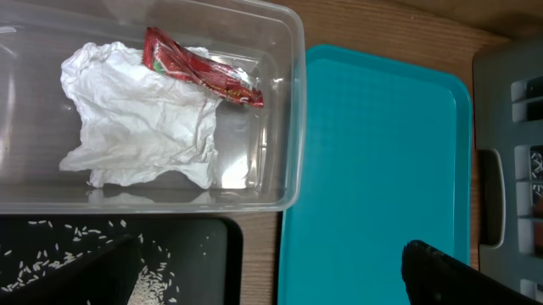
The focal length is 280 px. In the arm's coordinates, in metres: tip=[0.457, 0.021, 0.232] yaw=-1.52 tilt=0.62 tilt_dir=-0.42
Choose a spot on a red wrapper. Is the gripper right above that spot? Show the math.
Red wrapper: at (168, 58)
Where the gripper would land: (214, 204)
Error right in the image ≈ -0.049 m
Error up in the image ≈ 0.147 m
Image right, in the arm's axes = (cos(yaw), sin(yaw)) = (cos(-1.52), sin(-1.52)) = (0.051, -0.999)
Image up, in the arm's axes = (-sin(yaw), cos(yaw)) = (0.999, 0.051)
Move = error right × image right + error up × image up = -0.049 × (0.051, -0.999) + 0.147 × (0.999, 0.051) = (0.144, 0.056) m
Goal = tip + move = (0.457, 0.021) + (0.144, 0.056) = (0.601, 0.077) m
Distance to move = √(0.144² + 0.056²) = 0.155 m
Lined up (within 0.02 m)? 0.155 ≥ 0.02, so no
